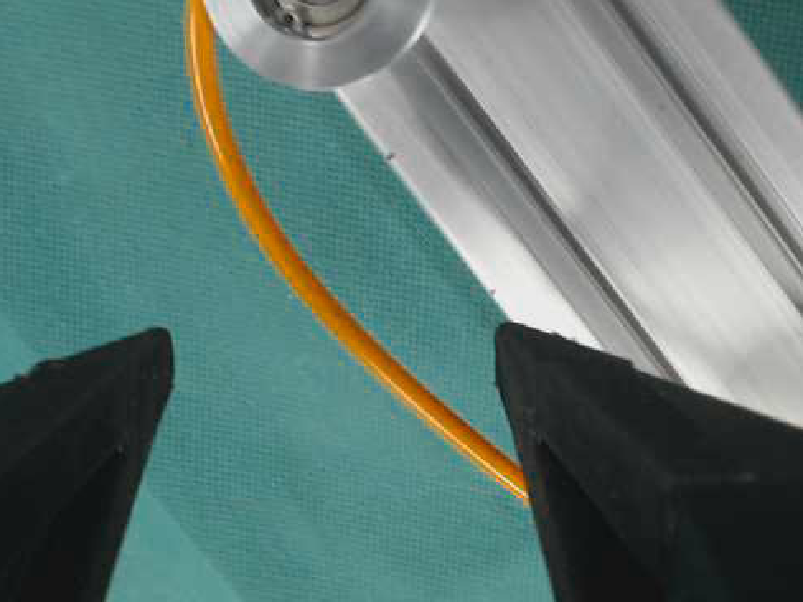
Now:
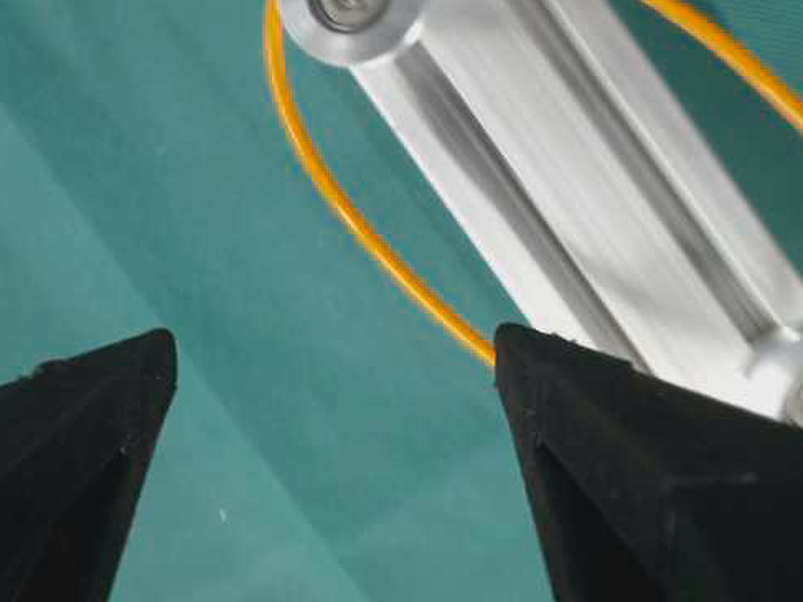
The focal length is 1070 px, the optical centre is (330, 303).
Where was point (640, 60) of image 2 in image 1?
[743, 48]
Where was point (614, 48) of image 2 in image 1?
[705, 32]
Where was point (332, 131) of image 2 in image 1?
[297, 147]
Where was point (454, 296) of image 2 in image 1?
[470, 364]
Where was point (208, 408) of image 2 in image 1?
[148, 511]
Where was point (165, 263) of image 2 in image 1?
[80, 327]
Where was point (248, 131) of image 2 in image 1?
[181, 149]
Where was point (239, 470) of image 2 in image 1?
[194, 588]
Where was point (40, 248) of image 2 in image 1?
out of view
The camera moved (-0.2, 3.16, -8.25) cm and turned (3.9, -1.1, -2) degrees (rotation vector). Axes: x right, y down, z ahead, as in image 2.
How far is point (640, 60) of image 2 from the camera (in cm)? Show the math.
Match in image 1: (743, 48)
Lens distortion: small
Without the rotation = (743, 48) rotated by (-3.9, 1.1, 2) degrees = (768, 137)
Disparity in x = 768 - 640 = 128 px
Pixels from centre = 768 - 330 = 438 px
Depth = (focal length * move right - pixels from centre * move ahead) / disparity = (1070 * (-0.2) - 438 * (-8.25)) / 128 = (-214 - (-3613.5)) / 128 = 3399.5 / 128 = 26.6 cm
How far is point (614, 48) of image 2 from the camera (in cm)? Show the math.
Match in image 1: (705, 32)
Lens distortion: small
Without the rotation = (705, 32) rotated by (-3.9, 1.1, 2) degrees = (731, 120)
Disparity in x = 731 - 614 = 117 px
Pixels from centre = 731 - 330 = 401 px
Depth = (focal length * move right - pixels from centre * move ahead) / disparity = (1070 * (-0.2) - 401 * (-8.25)) / 117 = (-214 - (-3308.25)) / 117 = 3094.25 / 117 = 26.4 cm
